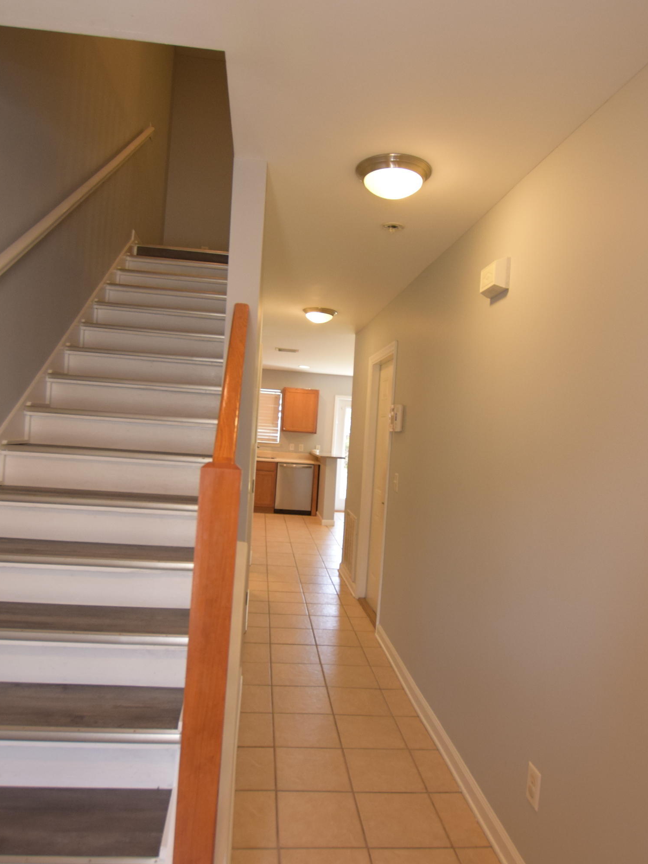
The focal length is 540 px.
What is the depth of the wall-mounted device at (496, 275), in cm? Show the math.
Edges: (494, 260), (494, 296)
Physical span ~ 14.8 cm
Span in pixels = 296 - 260 = 36 px
Distance = focal length * physical span / span in pixels = 540 * 14.8 / 36 = 222.0 cm
